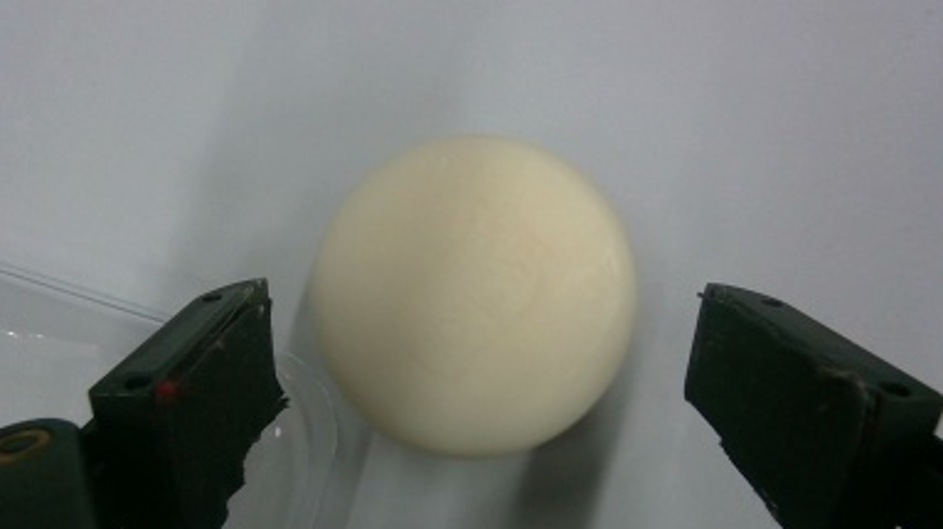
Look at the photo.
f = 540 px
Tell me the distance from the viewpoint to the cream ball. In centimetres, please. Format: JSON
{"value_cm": 10.0}
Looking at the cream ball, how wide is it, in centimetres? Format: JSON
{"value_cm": 6.1}
